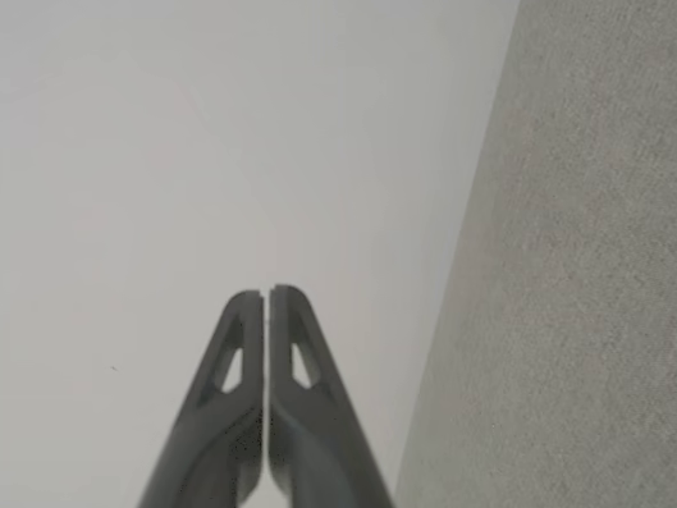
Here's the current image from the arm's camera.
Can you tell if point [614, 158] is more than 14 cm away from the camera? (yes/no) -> yes
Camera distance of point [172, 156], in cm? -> approximately 57.8 cm
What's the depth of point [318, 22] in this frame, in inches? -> approximately 21.5 in
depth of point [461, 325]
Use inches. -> approximately 17.5 in
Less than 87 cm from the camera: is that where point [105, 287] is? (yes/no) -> yes
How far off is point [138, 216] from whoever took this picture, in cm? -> approximately 60.4 cm
